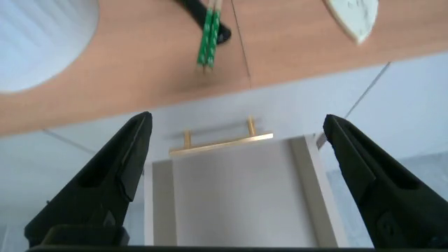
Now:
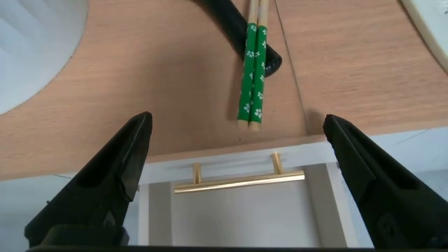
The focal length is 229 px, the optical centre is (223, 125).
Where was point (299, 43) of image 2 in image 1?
[247, 21]
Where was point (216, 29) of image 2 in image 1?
[189, 16]
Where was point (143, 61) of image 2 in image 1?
[138, 42]
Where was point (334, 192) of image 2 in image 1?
[313, 162]
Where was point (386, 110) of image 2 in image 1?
[305, 60]
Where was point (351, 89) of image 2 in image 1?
[282, 48]
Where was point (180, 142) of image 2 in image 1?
[164, 91]
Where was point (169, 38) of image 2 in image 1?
[156, 25]
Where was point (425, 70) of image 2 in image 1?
[334, 32]
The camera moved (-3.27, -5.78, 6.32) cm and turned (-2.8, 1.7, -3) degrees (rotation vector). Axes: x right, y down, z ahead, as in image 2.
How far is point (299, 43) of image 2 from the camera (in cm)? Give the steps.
Same point in image 1: (247, 21)
Lens distortion: small
Without the rotation = (247, 21) rotated by (2.8, -1.7, 3) degrees = (246, 9)
Parallax in x = 246 - 299 = -53 px
Pixels from centre = 246 - 223 = 23 px
Depth = (focal length * move right - pixels from centre * move ahead) / parallax = (229 * (-3.27) - 23 * 6.32) / (-53) = (-748.83 - 145.36) / (-53) = -894.19 / (-53) = 16.9 cm
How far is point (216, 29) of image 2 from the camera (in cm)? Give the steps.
Same point in image 1: (189, 16)
Lens distortion: small
Without the rotation = (189, 16) rotated by (2.8, -1.7, 3) degrees = (187, 0)
Parallax in x = 187 - 216 = -29 px
Pixels from centre = 187 - 223 = -36 px
Depth = (focal length * move right - pixels from centre * move ahead) / parallax = (229 * (-3.27) - (-36) * 6.32) / (-29) = (-748.83 - (-227.52)) / (-29) = -521.31 / (-29) = 18.0 cm
